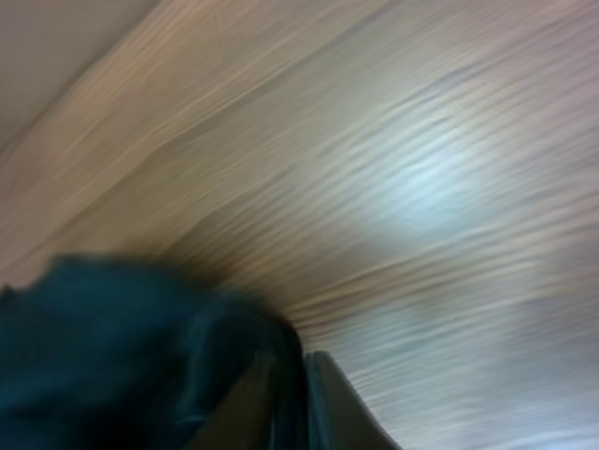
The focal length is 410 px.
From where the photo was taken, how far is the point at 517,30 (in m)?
0.32

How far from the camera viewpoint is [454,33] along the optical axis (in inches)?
13.16

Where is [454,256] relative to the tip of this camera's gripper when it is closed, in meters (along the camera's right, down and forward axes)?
(0.130, -0.008, 0.241)

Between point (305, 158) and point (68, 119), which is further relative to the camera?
point (68, 119)

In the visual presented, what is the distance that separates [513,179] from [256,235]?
237mm

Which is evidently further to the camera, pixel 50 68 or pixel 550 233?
pixel 50 68

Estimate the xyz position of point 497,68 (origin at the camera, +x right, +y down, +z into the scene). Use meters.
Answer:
(0.157, -0.124, 0.322)

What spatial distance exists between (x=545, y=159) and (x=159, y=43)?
1.377 ft

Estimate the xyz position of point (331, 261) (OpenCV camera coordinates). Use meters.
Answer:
(0.030, 0.034, 0.381)

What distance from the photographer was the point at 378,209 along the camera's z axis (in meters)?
0.36

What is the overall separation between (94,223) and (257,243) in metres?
0.25

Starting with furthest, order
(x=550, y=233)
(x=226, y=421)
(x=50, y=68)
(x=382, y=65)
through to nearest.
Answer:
1. (x=50, y=68)
2. (x=382, y=65)
3. (x=550, y=233)
4. (x=226, y=421)

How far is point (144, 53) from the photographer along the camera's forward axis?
47.8 cm

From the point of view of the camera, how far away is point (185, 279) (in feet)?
1.49

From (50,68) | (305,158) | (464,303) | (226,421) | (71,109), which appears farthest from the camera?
(71,109)

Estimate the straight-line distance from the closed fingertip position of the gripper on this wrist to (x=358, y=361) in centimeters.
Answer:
29.5

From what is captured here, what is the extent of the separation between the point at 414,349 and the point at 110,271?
36.3 centimetres

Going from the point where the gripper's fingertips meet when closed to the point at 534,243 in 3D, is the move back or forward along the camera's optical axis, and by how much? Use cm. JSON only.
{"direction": "forward", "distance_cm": 21.7}

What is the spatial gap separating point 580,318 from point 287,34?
0.35m

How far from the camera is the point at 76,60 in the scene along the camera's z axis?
1.647 feet

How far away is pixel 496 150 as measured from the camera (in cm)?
32.2

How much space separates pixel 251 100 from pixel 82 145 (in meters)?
0.26

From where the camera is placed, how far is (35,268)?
1.863 feet

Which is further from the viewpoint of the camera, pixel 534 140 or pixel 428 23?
pixel 428 23

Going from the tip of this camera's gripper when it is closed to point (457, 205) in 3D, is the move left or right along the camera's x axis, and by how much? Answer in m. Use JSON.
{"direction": "right", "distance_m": 0.132}

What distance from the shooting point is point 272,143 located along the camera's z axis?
1.332 feet

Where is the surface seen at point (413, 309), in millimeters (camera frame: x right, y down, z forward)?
(98, 72, 350)
